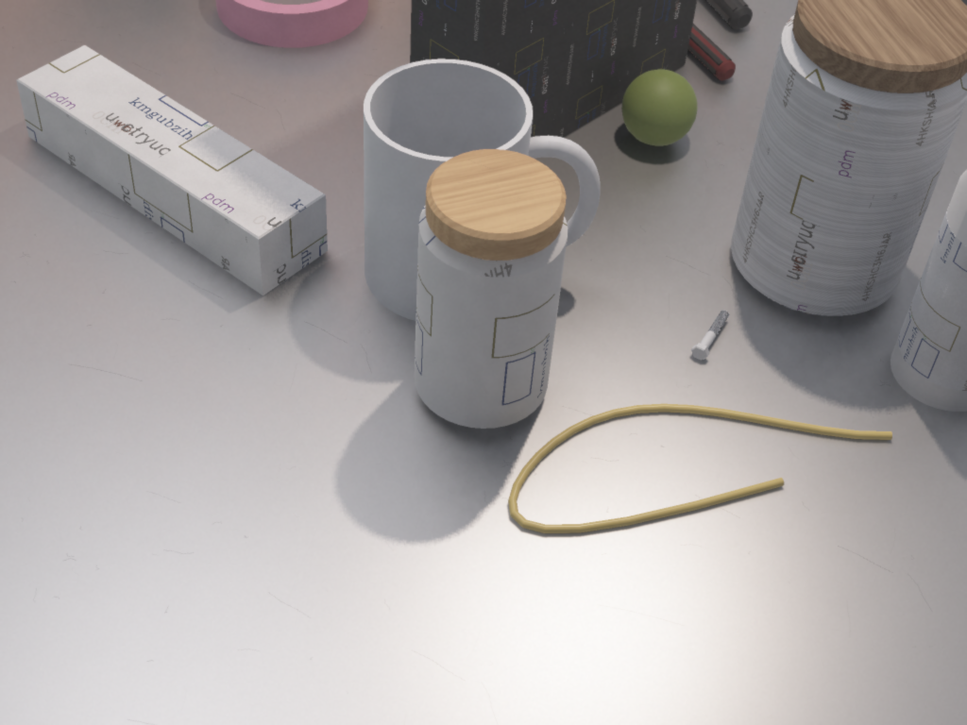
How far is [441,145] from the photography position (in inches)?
28.24

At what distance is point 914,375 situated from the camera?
681mm

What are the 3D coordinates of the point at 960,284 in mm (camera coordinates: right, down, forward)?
(214, -35, 633)

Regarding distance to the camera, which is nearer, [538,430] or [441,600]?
[441,600]

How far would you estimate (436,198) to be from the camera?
1.911ft

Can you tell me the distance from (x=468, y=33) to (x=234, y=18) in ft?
0.694

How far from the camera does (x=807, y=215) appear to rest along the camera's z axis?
676mm

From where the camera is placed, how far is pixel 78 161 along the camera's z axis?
30.02 inches

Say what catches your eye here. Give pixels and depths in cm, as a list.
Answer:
- jar [850,149]: 64.2 cm
- ball [659,108]: 78.2 cm

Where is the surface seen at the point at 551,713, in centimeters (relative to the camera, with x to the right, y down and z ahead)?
(2.7, 13.9, 55.8)

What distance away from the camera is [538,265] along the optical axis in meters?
0.586

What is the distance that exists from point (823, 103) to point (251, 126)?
33.3 cm

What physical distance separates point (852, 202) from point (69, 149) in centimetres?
41.1

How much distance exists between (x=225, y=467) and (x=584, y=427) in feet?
0.544

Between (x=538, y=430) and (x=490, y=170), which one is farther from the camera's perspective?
(x=538, y=430)

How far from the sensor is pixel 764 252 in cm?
70.9

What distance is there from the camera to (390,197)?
65.6cm

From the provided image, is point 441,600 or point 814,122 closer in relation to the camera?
point 441,600
